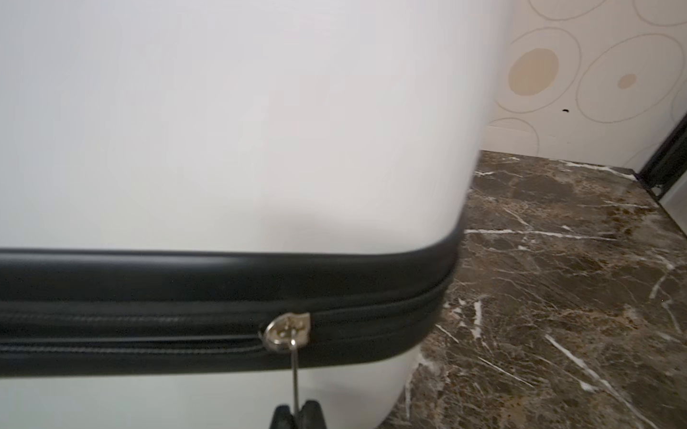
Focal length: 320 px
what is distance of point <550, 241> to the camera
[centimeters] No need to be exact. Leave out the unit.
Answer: 39
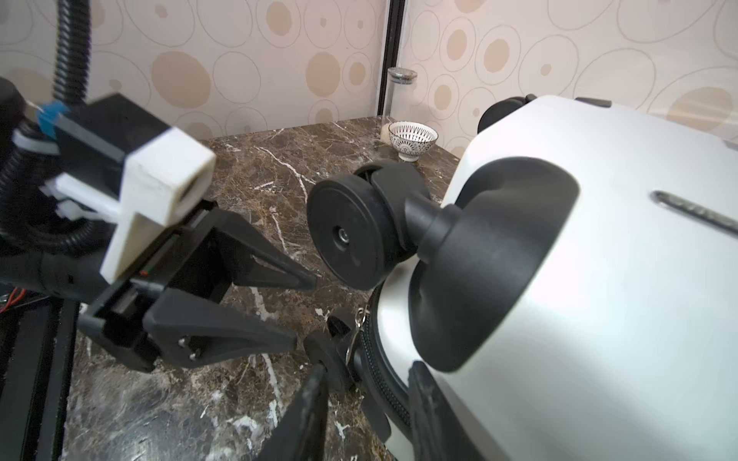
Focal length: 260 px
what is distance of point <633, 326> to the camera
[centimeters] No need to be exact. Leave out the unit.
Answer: 7
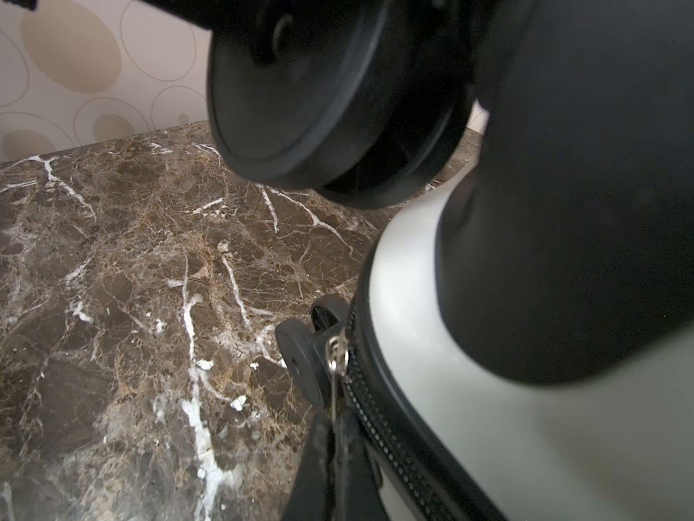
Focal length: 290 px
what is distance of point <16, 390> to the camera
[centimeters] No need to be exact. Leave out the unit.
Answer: 19
